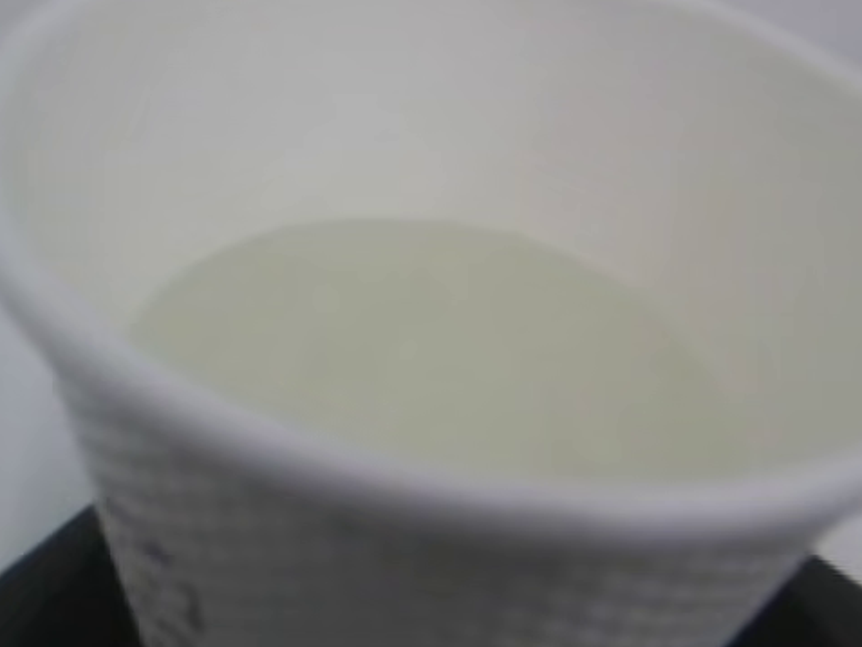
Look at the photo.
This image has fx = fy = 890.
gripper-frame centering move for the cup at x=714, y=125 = Right: 4.1 cm; up: 5.4 cm.
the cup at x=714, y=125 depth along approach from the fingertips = 2.5 cm.
